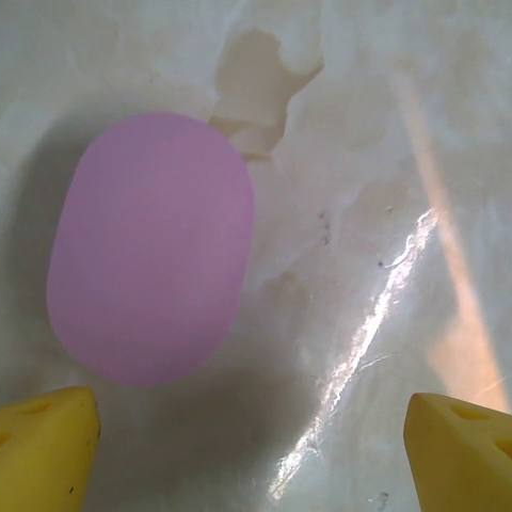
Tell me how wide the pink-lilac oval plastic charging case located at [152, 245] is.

4.0 centimeters

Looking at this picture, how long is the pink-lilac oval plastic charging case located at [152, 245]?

5.8 centimeters

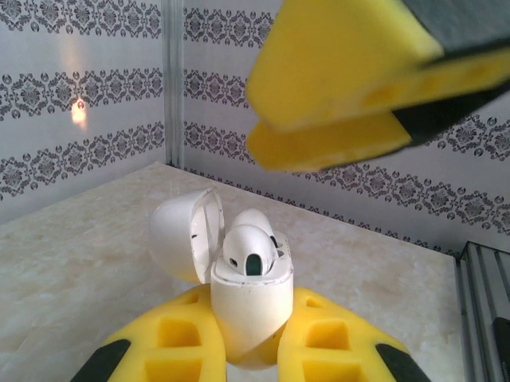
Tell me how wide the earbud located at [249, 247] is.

1.3 centimeters

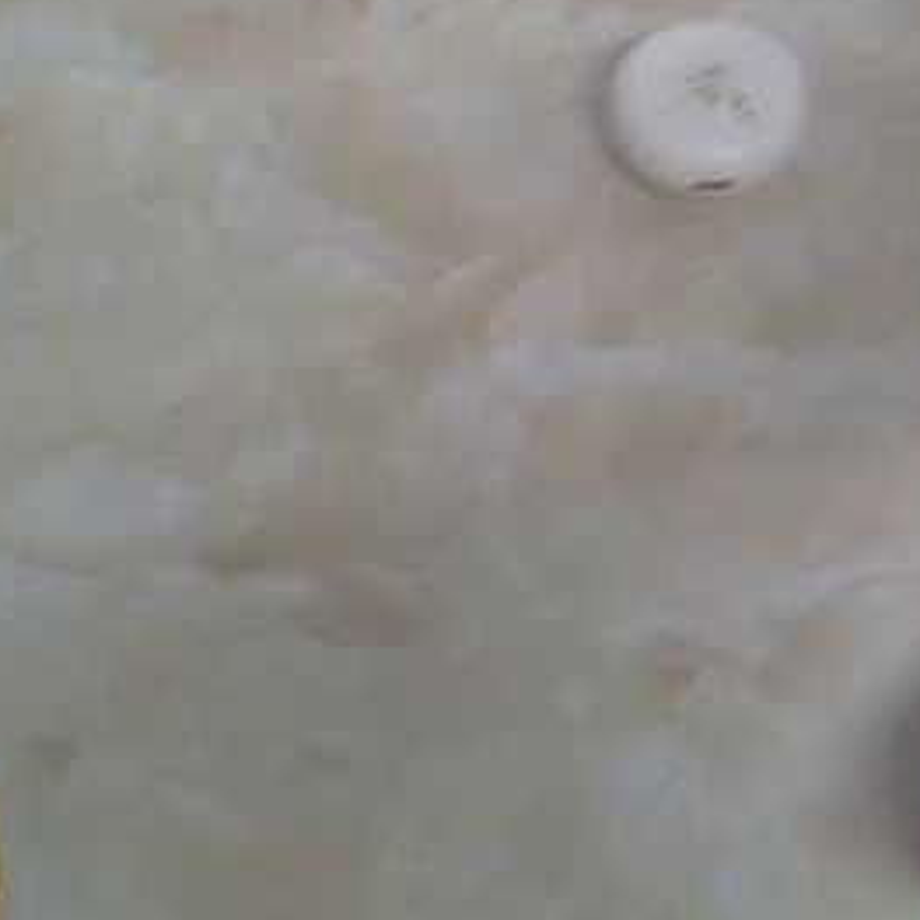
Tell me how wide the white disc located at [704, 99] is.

4.8 centimeters

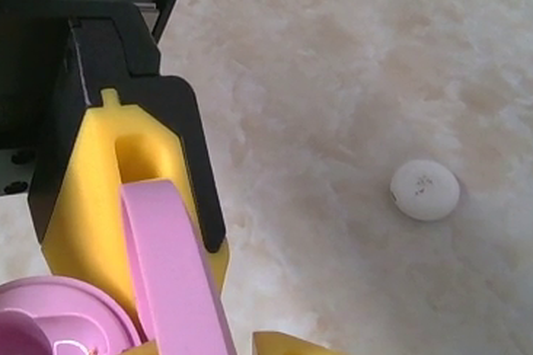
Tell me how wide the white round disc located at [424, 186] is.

4.9 centimeters

